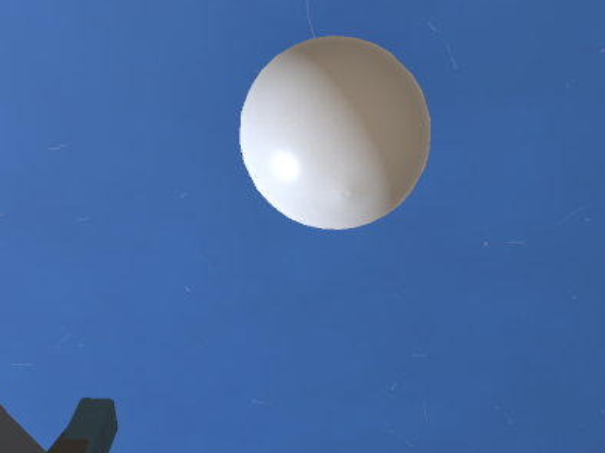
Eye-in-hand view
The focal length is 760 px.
Question: Estimate the camera's range to the ball at column 335, row 133.
Answer: 23.7 cm

Question: is the surface at column 133, row 136 behind the surface at column 121, row 398 depth-wise
Answer: no

Question: the surface at column 462, row 372 or the surface at column 25, row 62 nearer to camera
Answer: the surface at column 25, row 62

Question: What is the depth value of the surface at column 312, row 54?
Answer: 24.7 cm

